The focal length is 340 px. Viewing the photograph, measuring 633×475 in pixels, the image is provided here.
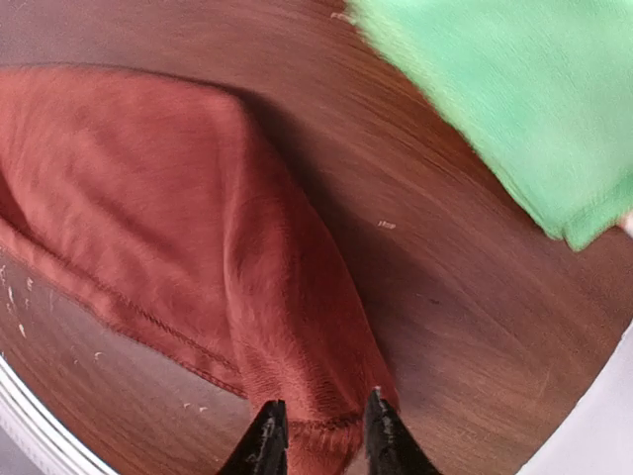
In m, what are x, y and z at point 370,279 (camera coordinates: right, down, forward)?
(0.024, 0.022, 0.165)

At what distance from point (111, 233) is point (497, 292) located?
0.227 m

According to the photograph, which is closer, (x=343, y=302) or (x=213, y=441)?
(x=343, y=302)

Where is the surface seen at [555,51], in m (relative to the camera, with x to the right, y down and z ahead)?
(0.083, -0.065, 0.086)

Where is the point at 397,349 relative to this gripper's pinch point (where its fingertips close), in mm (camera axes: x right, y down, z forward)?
(38, 5, 74)

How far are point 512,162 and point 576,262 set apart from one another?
81 millimetres

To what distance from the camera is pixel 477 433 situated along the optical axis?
0.165m

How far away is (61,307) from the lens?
194 mm

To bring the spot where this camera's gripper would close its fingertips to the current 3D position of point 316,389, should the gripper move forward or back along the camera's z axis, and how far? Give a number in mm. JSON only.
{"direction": "forward", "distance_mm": 59}

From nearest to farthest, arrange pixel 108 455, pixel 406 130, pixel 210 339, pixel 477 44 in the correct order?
1. pixel 477 44
2. pixel 406 130
3. pixel 210 339
4. pixel 108 455

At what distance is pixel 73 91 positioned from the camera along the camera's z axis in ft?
0.585

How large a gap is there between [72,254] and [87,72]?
128 mm

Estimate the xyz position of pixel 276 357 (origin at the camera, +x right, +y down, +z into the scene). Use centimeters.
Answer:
(-2.2, 5.9, 15.5)

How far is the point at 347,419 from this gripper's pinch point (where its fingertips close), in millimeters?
74

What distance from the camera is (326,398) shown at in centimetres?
15.1

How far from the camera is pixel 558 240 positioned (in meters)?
0.151

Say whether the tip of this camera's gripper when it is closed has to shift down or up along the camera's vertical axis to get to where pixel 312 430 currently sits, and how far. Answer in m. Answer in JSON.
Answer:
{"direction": "down", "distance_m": 0.046}

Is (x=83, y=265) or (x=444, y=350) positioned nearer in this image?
(x=444, y=350)

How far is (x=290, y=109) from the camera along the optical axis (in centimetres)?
16.2

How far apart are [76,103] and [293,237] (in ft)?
0.607

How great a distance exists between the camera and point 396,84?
15.5 centimetres

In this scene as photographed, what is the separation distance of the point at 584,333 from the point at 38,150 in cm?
39.5

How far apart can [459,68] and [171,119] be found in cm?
15.1

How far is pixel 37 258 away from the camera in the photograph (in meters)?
0.194

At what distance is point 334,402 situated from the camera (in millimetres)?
152

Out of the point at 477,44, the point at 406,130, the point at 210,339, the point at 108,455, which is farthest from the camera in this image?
the point at 108,455

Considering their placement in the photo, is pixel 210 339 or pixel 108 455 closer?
pixel 210 339
